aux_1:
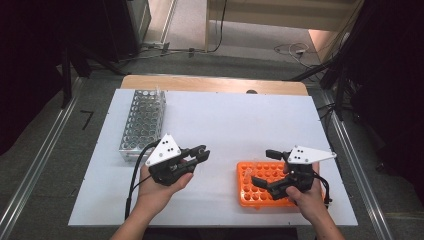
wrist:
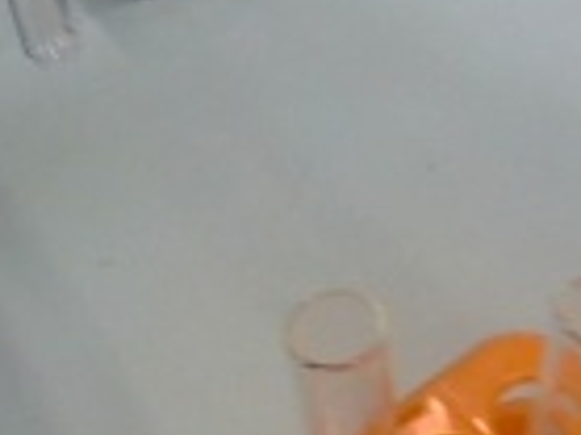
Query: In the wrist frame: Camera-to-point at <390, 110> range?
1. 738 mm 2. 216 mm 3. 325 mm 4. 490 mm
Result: 3. 325 mm
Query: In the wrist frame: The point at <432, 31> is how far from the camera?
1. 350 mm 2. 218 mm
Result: 1. 350 mm
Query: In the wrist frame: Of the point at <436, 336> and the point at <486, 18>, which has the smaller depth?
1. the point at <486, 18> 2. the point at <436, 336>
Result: 2. the point at <436, 336>
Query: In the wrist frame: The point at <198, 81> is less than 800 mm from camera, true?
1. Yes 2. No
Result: 1. Yes
